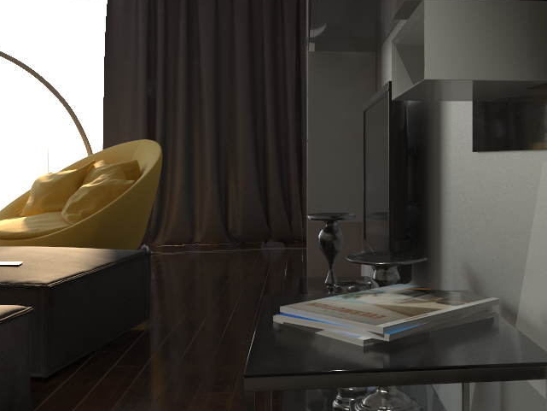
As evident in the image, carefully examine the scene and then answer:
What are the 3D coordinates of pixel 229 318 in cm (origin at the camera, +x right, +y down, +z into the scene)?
(-23, 60, 417)

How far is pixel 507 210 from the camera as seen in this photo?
151 centimetres

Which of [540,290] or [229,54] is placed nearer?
[540,290]

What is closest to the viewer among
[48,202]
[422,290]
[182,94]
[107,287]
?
[422,290]

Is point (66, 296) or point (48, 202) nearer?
point (66, 296)

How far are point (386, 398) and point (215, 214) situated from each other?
18.5ft

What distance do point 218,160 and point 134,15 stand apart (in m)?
1.57

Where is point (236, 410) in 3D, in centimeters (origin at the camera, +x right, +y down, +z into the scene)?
(-12, 69, 265)

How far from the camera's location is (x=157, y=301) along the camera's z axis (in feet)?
15.5

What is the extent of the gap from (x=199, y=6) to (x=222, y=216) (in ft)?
6.76

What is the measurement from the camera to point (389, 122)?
240cm

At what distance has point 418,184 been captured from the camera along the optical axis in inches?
105

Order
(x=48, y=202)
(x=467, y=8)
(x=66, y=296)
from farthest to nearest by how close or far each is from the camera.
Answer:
(x=48, y=202), (x=66, y=296), (x=467, y=8)

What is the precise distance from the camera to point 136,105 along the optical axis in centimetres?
739

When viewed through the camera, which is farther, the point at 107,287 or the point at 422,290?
the point at 107,287

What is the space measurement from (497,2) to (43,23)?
713 cm

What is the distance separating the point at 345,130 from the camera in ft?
13.9

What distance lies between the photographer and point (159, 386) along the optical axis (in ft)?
9.78

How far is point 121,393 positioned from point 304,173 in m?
4.82

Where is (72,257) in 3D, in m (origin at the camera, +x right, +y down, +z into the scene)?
(-0.88, 0.23, 3.57)

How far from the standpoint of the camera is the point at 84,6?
772 cm

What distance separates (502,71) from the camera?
3.91ft

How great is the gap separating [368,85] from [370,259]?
7.78 ft
